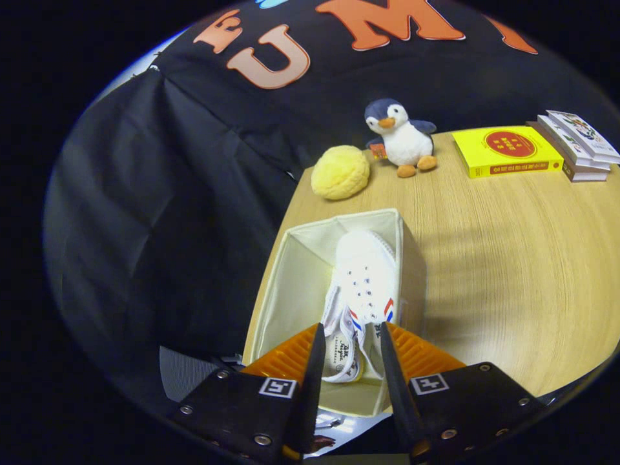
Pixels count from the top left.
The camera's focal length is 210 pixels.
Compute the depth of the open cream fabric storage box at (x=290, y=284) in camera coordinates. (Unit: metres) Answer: 0.321 metres
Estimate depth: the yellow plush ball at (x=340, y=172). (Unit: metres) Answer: 0.489 metres
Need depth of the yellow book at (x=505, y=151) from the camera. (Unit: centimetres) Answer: 28.3 centimetres
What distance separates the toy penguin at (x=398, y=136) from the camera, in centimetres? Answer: 41.3 centimetres
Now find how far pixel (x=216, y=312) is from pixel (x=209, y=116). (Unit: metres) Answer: 1.026 metres
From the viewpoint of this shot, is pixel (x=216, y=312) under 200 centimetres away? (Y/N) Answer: Y
